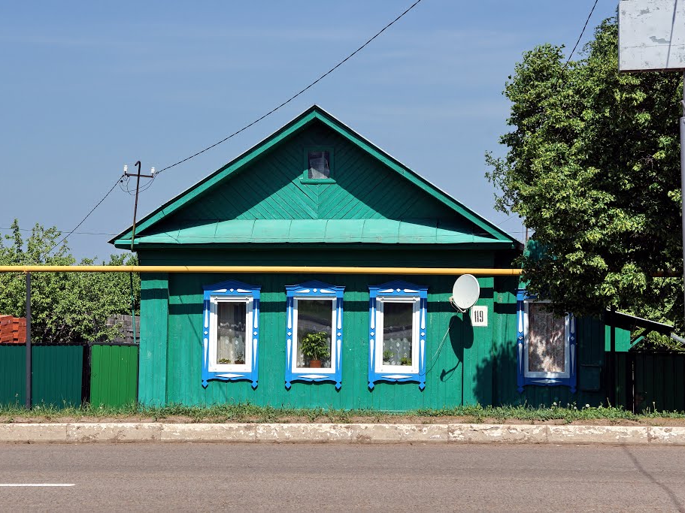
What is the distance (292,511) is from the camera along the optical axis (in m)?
8.17

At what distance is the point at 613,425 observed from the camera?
500 inches

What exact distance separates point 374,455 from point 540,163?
6.49 metres

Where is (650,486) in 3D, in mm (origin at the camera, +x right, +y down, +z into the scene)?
(3096, 2317, 9272)

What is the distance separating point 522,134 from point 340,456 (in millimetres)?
21189

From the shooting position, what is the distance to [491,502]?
8.51 metres

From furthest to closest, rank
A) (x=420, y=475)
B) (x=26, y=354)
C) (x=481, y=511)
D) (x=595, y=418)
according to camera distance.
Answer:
(x=26, y=354) → (x=595, y=418) → (x=420, y=475) → (x=481, y=511)

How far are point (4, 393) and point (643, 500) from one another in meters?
12.8

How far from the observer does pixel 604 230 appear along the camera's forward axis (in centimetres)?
1459

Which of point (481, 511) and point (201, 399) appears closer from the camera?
point (481, 511)

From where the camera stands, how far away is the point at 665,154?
1432 cm

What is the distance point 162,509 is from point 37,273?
3444 cm

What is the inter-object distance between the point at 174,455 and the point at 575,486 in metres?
5.02

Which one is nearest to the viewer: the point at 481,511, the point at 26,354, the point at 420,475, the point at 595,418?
the point at 481,511

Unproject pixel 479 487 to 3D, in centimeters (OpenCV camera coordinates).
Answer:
(138, 232, 926)

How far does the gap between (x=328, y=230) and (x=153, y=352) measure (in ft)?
13.6

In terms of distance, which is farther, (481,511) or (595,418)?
(595,418)

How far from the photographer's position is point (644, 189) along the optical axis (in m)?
14.9

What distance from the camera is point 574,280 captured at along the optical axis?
1512 centimetres

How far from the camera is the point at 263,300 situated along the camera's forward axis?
1780 cm

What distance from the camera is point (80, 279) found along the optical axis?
42512 millimetres

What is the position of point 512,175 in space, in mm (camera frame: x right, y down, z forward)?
(5088, -2432, 27534)
